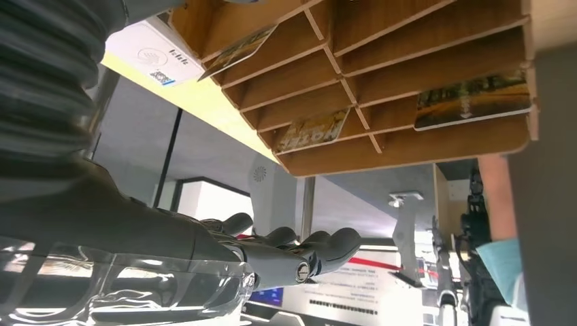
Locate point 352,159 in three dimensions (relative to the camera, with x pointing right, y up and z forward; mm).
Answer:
(54, 7, 245)

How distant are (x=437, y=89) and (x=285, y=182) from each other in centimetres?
139.0

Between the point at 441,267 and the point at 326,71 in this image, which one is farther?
the point at 441,267

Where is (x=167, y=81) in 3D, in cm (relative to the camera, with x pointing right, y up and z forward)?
(-14.6, 10.5, 35.4)

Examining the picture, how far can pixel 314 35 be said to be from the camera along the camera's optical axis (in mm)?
193

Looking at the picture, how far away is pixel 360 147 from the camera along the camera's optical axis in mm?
242

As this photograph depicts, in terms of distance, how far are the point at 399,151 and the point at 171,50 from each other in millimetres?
243

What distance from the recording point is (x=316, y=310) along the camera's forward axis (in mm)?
6559

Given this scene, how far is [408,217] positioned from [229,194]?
217.1 cm

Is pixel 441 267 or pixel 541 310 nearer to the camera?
pixel 541 310

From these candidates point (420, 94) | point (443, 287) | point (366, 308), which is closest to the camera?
point (420, 94)

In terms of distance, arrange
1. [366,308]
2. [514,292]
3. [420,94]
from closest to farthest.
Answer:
1. [420,94]
2. [514,292]
3. [366,308]

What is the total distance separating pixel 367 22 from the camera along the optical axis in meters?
0.181

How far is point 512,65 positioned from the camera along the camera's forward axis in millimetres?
162

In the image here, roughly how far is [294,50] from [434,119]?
0.329 ft

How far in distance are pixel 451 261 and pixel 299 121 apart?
2.018 meters

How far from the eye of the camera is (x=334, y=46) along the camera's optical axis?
7.53 inches

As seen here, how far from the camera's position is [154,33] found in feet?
0.911

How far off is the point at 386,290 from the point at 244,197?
157.83 inches

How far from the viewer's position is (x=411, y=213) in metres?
3.427

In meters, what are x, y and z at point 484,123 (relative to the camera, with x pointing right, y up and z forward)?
(0.135, 0.030, 0.200)

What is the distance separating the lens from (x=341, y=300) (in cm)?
639.3
